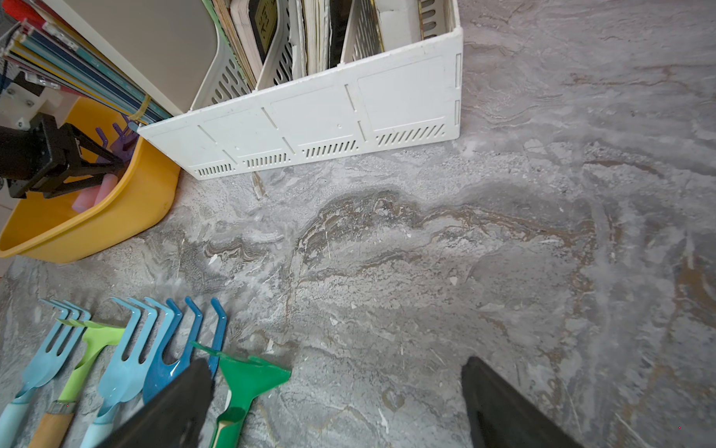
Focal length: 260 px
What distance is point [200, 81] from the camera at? 276 millimetres
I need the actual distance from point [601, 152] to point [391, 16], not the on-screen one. 189 millimetres
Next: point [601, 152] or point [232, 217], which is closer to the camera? point [601, 152]
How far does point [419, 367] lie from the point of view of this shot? 182 millimetres
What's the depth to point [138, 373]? 240 millimetres
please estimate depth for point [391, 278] 214 millimetres
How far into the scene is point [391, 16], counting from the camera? 219 millimetres
